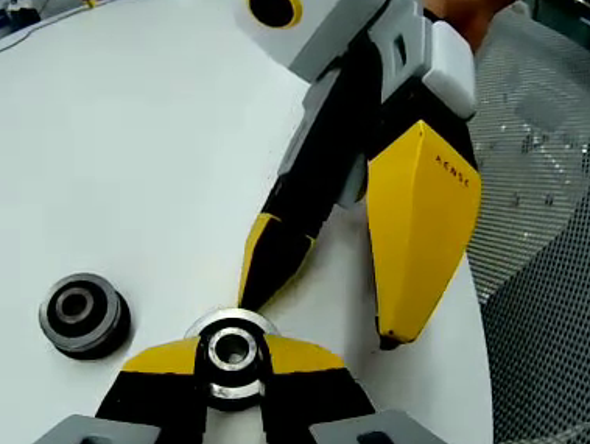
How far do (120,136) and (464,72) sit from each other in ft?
0.872

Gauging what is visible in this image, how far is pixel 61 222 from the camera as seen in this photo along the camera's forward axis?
0.176 meters

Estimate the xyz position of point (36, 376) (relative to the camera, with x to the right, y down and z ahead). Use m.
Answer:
(-0.115, 0.079, 0.108)

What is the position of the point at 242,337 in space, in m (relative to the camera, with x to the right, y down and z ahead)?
(-0.019, 0.046, 0.124)

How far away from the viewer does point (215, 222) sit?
0.194 meters

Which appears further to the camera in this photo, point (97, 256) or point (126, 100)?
point (126, 100)

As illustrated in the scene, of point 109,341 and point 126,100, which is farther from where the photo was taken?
point 126,100

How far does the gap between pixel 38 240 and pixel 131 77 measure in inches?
10.83

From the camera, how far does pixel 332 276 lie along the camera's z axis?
17.7 cm

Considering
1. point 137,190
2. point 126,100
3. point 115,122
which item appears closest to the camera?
point 137,190

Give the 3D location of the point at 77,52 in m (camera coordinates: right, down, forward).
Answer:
(-0.384, -0.307, 0.443)

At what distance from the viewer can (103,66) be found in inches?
14.93

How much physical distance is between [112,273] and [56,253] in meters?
0.043

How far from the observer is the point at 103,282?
0.134 metres

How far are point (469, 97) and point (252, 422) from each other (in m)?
0.138

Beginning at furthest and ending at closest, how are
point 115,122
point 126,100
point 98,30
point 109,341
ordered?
point 98,30, point 126,100, point 115,122, point 109,341

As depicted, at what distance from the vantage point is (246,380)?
0.376ft

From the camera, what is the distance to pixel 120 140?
9.64 inches

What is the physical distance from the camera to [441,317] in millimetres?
163

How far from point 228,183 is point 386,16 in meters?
0.149

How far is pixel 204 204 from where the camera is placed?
203mm

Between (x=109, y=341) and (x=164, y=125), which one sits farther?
(x=164, y=125)

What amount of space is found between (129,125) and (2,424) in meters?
0.262
